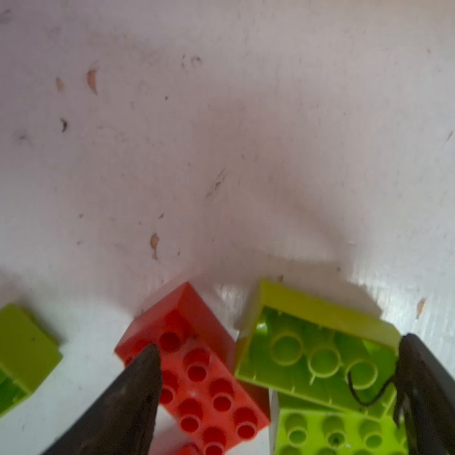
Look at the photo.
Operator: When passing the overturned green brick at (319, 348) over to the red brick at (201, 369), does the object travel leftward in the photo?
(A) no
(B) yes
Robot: B
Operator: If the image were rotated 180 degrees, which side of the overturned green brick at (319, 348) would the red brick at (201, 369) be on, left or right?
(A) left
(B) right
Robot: B
